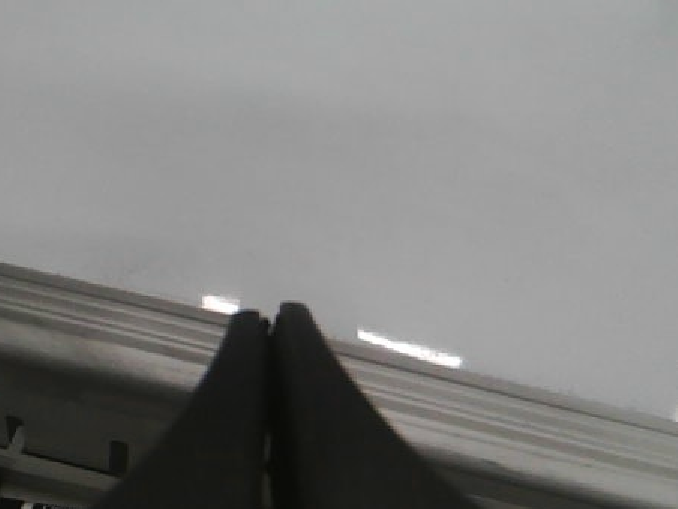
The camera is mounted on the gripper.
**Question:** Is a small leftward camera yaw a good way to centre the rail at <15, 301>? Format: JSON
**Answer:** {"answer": "yes"}

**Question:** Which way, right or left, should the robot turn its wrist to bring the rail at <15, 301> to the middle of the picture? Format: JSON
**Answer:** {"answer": "left"}

